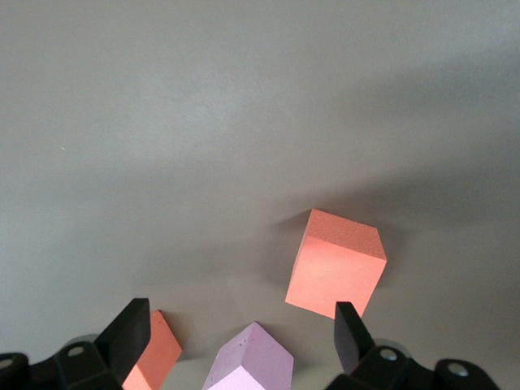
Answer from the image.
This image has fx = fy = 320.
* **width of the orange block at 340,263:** 61 mm.
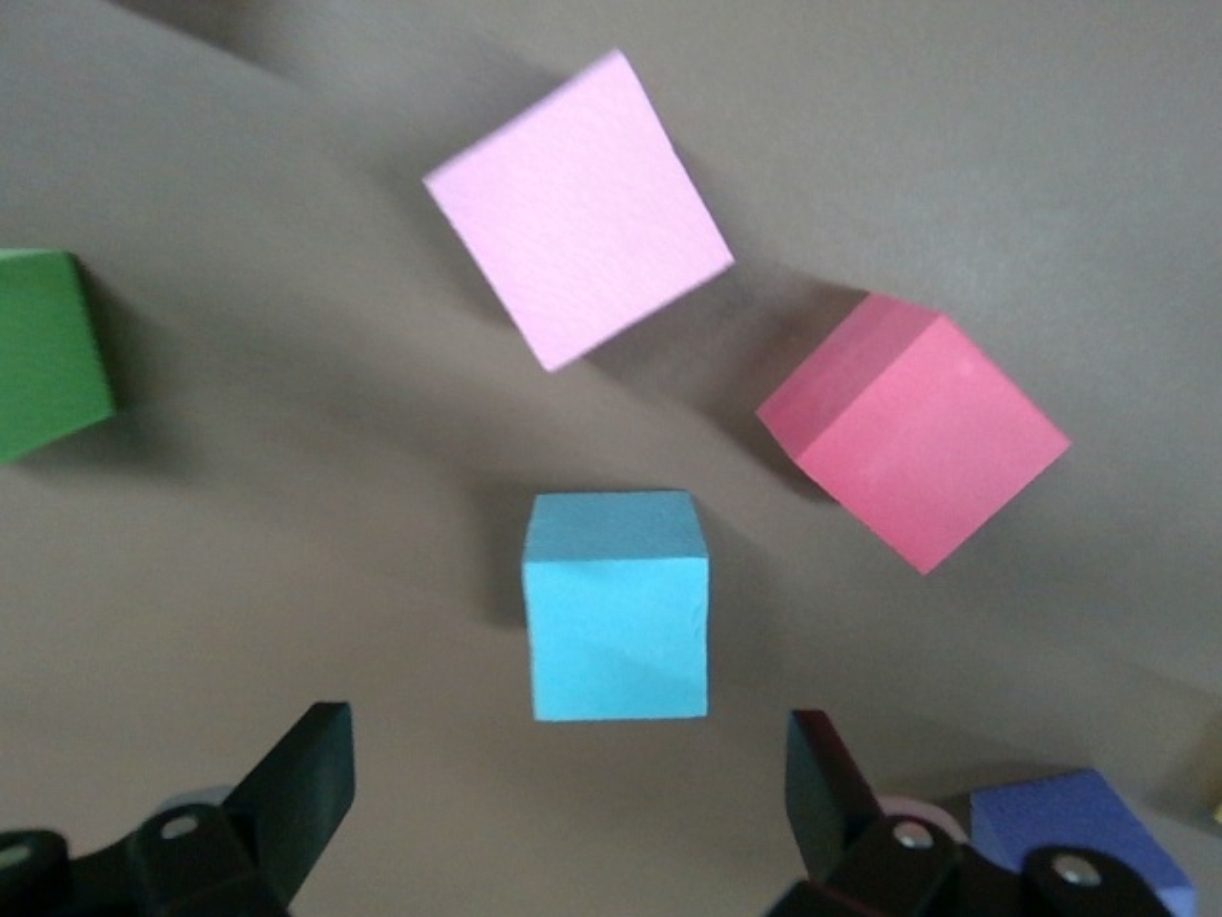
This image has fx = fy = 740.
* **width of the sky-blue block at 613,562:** 57 mm.
